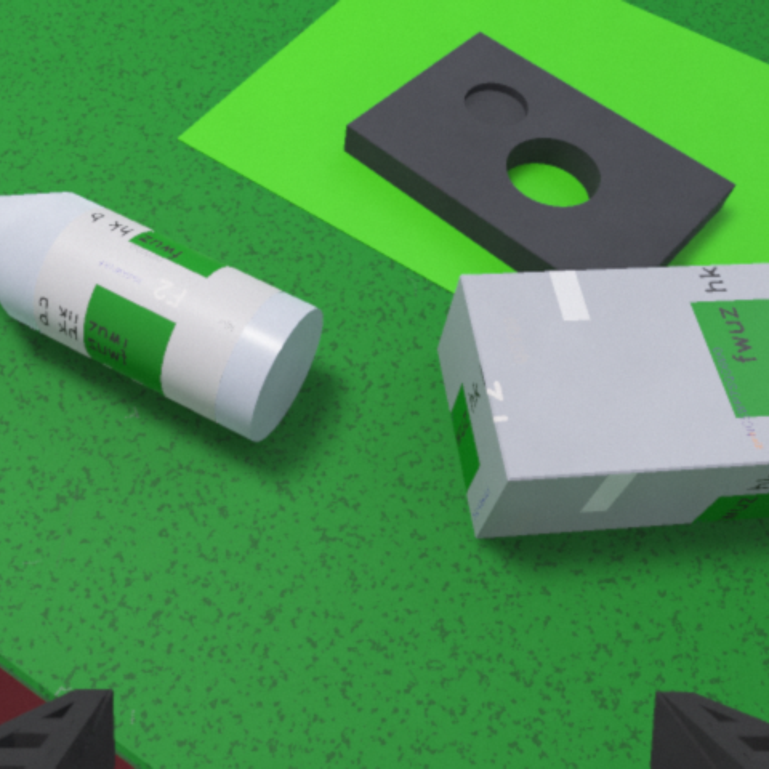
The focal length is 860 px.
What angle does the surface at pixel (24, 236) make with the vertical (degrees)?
68 deg.
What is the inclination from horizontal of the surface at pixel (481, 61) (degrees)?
0 deg.
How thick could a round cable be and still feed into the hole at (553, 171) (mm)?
45 mm.
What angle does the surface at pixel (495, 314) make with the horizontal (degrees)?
0 deg.
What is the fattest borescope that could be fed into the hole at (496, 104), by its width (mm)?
32 mm.
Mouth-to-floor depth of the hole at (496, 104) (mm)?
5 mm.
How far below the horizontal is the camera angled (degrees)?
57 deg.
